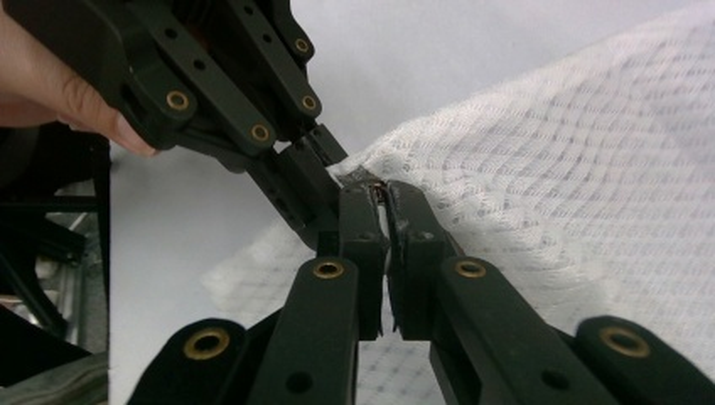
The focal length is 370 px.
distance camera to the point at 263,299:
16.4 cm
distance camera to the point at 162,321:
17.7 cm
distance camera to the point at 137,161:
25.2 cm
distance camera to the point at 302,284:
6.7 cm
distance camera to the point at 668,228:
12.5 cm
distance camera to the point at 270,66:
12.1 cm
